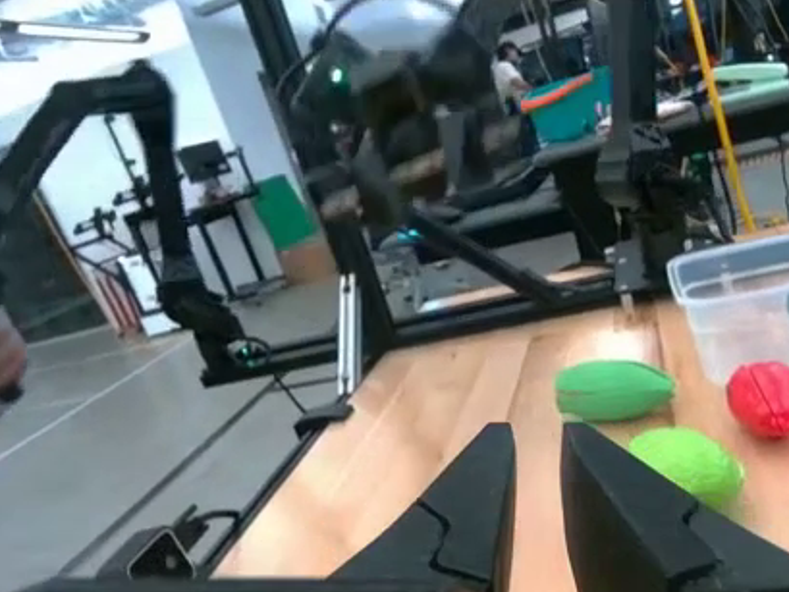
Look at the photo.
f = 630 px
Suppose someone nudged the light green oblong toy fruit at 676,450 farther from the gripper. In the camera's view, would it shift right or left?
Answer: right
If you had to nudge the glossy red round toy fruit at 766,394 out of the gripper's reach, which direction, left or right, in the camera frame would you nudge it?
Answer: right
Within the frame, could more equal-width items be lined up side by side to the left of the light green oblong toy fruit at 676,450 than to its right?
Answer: yes
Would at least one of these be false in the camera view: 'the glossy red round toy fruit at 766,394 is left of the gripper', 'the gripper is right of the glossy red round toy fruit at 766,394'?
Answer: yes
